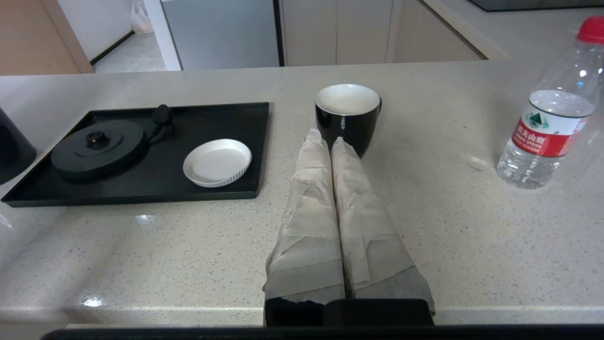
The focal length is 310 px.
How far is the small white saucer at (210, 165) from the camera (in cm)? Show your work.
Real size ≈ 9.7 cm
Opposite edges: (185, 175), (250, 151)
Apparent size = sqrt((250 - 185)^2 + (175 - 151)^2) = 69 px
Depth = focal length * real size / apparent size = 310 * 9.7 / 69 = 43.6 cm
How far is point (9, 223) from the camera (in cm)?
36.7
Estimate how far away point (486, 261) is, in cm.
33.2
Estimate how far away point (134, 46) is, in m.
3.440
